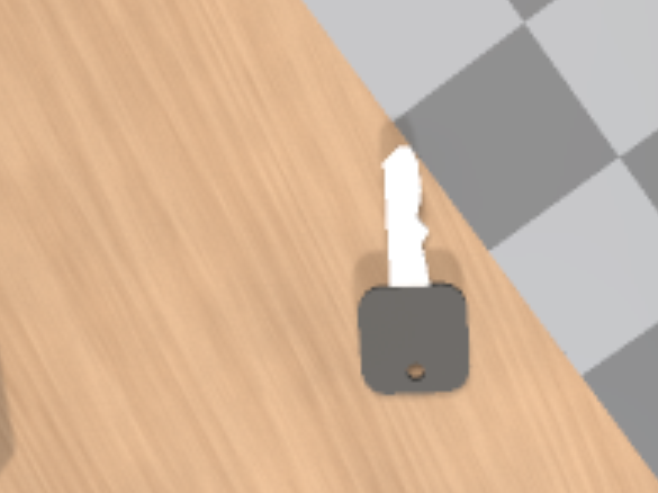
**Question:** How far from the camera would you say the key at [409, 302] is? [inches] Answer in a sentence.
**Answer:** The key at [409, 302] has a depth from the camera of 9.2 inches.

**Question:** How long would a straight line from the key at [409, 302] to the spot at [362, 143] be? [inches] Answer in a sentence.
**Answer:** distance from the key at [409, 302] to the spot at [362, 143] is roughly 1.3 inches

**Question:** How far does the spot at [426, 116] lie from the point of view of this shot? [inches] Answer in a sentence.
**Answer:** Relative to the camera, the spot at [426, 116] sits at a depth of 9.1 inches.

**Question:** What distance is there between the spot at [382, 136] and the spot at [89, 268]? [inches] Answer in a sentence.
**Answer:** The 3D distance between the spot at [382, 136] and the spot at [89, 268] comes to 2.7 inches.

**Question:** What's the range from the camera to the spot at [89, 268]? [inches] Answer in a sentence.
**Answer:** By my estimate, the spot at [89, 268] is 9.6 inches from the camera.

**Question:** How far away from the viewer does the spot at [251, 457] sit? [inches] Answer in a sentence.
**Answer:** From where the picture was taken, the spot at [251, 457] is about 9.8 inches away.

